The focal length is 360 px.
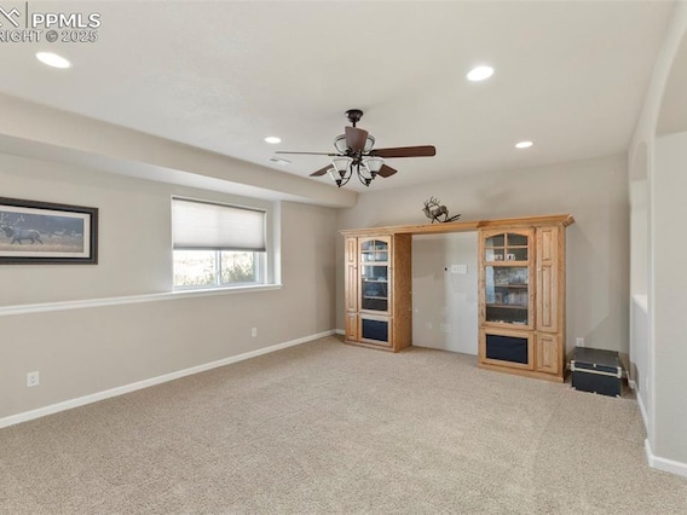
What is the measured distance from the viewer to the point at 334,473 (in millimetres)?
2380

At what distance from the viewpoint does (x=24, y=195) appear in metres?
3.19

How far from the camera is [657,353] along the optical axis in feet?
7.94

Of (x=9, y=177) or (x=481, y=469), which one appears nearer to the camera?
(x=481, y=469)

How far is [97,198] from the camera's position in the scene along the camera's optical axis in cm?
367

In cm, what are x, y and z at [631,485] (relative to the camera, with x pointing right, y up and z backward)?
(180, -142, -227)

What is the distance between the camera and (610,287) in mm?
4346

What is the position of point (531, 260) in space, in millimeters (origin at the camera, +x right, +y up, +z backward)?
(2250, -36, -4326)

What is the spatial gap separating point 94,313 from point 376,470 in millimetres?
3169

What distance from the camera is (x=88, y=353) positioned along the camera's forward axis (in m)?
3.58

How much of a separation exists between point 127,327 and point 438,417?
11.1 feet

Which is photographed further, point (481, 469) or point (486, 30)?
point (481, 469)

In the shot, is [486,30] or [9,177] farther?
[9,177]

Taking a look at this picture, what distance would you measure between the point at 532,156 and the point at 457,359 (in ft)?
9.26

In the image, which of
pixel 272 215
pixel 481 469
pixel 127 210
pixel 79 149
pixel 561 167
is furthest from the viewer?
pixel 272 215

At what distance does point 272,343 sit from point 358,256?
6.39 feet

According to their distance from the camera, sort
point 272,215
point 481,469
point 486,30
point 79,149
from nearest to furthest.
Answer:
point 486,30, point 481,469, point 79,149, point 272,215

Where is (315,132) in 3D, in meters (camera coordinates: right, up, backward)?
(-0.27, 1.20, -3.41)

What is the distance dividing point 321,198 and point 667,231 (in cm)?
424

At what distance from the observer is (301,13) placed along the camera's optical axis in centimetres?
176

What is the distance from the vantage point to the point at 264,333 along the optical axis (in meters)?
5.45

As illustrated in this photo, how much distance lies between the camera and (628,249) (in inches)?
167

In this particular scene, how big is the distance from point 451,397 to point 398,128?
2722 mm
